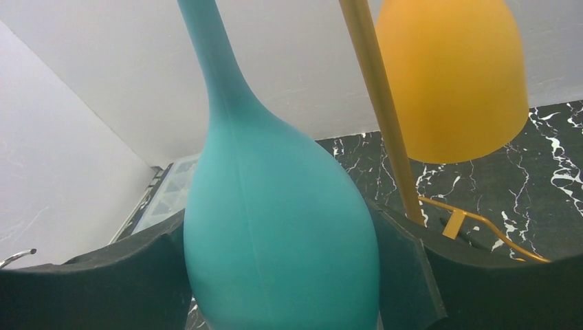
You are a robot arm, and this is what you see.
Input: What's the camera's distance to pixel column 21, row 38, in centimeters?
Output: Around 57.0 cm.
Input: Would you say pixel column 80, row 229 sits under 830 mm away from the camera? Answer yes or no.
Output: yes
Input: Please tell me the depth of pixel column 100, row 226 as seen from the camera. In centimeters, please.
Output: Somewhere near 67.0 cm.
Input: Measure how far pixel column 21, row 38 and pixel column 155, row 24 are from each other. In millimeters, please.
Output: Roughly 317 mm.
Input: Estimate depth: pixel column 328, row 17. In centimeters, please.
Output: Roughly 39.9 cm from the viewpoint.
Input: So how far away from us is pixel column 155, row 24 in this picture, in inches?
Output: Maybe 18.7 in.
